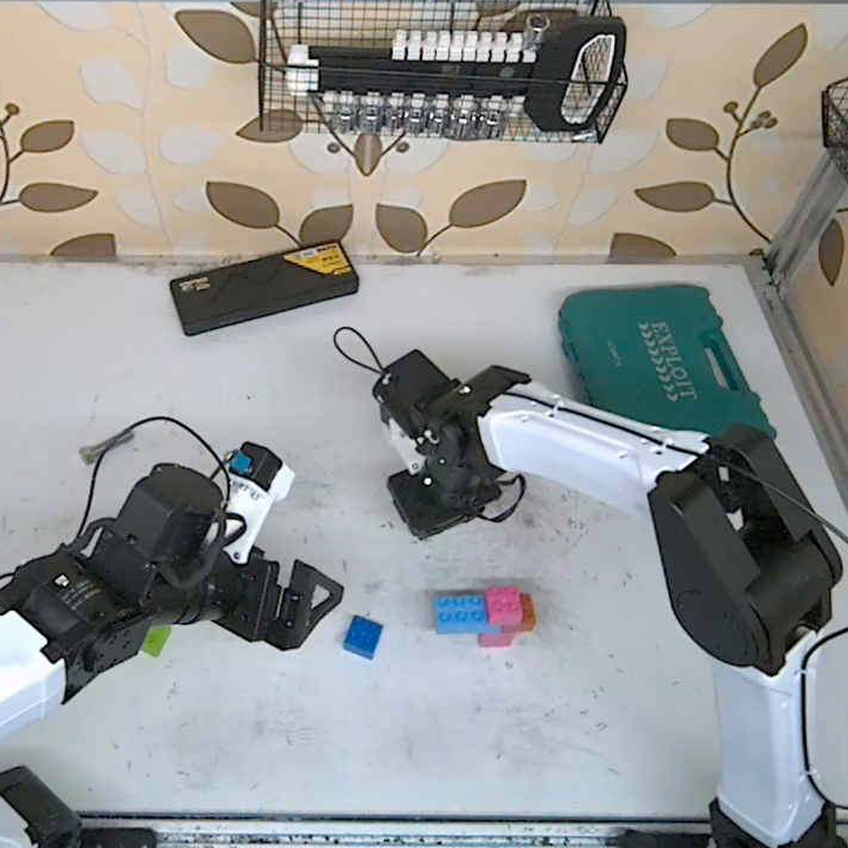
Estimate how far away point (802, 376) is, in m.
1.13
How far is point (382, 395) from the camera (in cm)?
82.6
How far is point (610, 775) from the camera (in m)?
0.82
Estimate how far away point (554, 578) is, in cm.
93.5
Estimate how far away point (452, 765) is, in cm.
82.5
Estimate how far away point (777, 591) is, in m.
0.53
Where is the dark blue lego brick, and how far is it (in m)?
(363, 635), 0.880 m
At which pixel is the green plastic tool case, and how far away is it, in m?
(664, 354), 1.058 m
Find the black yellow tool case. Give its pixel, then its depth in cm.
(225, 294), 116.7 cm
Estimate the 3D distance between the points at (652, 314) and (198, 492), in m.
0.73
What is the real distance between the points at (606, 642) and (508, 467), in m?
0.31
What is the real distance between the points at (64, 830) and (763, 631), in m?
0.52
